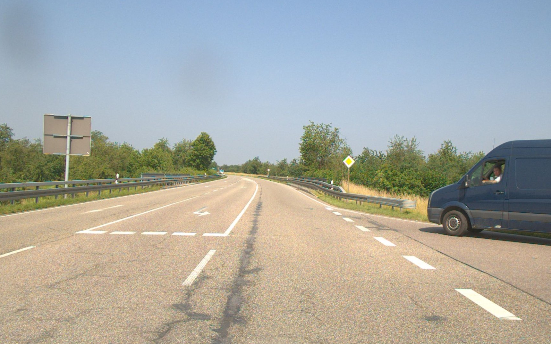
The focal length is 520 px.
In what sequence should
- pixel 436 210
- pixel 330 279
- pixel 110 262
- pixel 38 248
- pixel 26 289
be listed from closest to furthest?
pixel 26 289
pixel 330 279
pixel 110 262
pixel 38 248
pixel 436 210

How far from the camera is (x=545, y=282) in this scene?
23.9 ft

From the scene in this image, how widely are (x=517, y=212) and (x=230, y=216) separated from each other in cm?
836

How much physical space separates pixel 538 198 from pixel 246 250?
7.93m

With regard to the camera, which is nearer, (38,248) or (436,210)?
(38,248)

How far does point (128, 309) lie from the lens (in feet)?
18.4

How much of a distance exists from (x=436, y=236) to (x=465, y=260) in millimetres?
3384

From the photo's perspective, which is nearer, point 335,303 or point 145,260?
point 335,303

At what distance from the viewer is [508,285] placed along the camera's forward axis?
7127mm

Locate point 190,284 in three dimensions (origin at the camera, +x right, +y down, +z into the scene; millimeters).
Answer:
(-1108, 1408, 6808)

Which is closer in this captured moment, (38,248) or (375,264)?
(375,264)

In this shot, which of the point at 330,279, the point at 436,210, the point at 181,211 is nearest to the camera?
the point at 330,279

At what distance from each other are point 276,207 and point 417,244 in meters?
10.4

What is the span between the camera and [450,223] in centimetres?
1427

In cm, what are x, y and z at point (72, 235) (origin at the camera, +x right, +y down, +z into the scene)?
(-434, 130, 1115)

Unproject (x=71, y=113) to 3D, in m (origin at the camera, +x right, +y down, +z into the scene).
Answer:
(-10.87, -2.98, 27.93)

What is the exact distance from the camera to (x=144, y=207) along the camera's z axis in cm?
1945

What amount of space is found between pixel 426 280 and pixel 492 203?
7326mm

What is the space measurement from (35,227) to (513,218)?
1197 cm

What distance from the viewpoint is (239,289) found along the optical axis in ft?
21.6

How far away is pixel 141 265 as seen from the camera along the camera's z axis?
7.92 meters

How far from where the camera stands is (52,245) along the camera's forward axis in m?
9.72

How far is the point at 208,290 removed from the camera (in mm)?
6523
